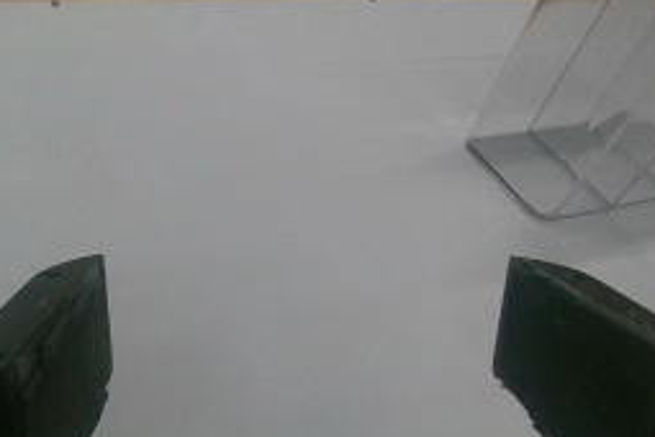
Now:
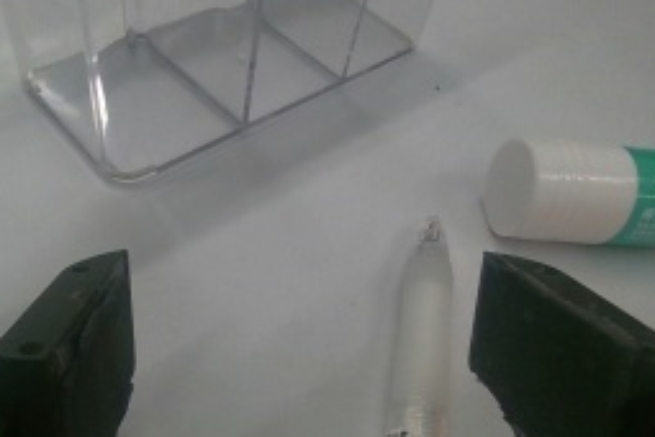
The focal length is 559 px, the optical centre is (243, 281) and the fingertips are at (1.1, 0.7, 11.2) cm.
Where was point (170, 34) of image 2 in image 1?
[551, 137]
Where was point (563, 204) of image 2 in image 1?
out of view
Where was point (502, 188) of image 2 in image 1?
out of view
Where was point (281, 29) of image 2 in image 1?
[636, 152]
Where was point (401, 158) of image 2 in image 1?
out of view
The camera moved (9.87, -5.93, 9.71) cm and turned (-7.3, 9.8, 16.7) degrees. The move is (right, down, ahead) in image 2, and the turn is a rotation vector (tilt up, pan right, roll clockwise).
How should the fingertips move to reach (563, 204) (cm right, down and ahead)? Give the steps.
Match in image 1: out of view, so can't triangulate
Depth by eye ≈ 13.2 cm
Right of the camera = (x - centre x) · depth / focal length = (563 - 243) · 13.2 / 559 = 7.6 cm
Down from the camera = (y - centre y) · depth / focal length = (204 - 281) · 13.2 / 559 = -1.8 cm
From the fingertips = (right, down, depth) - fingertips = (7.6, -1.8, 13.2) - (1.1, 0.7, 11.2) = (6.5, -2.5, 2.0) cm
Between the fingers? no
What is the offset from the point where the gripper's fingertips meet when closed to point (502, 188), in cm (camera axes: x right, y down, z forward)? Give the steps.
Match in image 1: out of view, so can't triangulate
Depth by eye ≈ 14.4 cm
Right of the camera = (x - centre x) · depth / focal length = (502 - 243) · 14.4 / 559 = 6.7 cm
Down from the camera = (y - centre y) · depth / focal length = (188 - 281) · 14.4 / 559 = -2.4 cm
From the fingertips = (right, down, depth) - fingertips = (6.7, -2.4, 14.4) - (1.1, 0.7, 11.2) = (5.6, -3.1, 3.2) cm
Between the fingers? no
